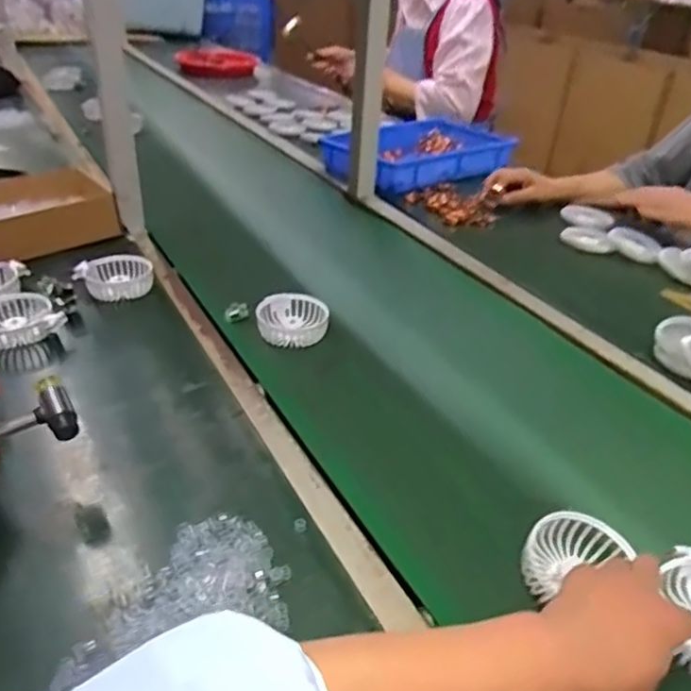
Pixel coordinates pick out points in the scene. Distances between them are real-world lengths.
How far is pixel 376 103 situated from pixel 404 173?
0.17m

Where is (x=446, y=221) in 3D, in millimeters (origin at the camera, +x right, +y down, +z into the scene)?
(177, -217, 1140)

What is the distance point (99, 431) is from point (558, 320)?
0.59 meters

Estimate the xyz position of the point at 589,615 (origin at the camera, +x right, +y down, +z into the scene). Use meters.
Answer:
(0.151, 0.169, 0.395)

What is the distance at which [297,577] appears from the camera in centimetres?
49.3

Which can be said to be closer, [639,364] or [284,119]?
[639,364]

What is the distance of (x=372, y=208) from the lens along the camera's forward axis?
118.8 centimetres

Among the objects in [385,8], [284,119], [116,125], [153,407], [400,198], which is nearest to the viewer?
[153,407]

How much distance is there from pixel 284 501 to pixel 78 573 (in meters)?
0.18

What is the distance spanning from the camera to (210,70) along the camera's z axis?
225.4 centimetres

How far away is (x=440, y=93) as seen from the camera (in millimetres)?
1526

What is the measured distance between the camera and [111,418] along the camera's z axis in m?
0.64

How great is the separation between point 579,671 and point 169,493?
1.204 ft

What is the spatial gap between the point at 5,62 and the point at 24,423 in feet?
6.40

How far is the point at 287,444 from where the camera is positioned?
2.048 ft

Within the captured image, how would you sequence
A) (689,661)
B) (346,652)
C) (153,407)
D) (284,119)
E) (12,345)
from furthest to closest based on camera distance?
(284,119)
(12,345)
(153,407)
(689,661)
(346,652)

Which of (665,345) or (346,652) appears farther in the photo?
(665,345)

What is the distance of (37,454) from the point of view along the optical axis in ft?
1.96

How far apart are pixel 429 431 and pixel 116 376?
0.36 meters

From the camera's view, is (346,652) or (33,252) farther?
(33,252)

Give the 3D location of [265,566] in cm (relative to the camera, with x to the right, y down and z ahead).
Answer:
(-6.4, 17.6, 49.3)

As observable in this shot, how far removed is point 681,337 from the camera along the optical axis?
78.3cm

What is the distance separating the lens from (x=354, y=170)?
1171mm
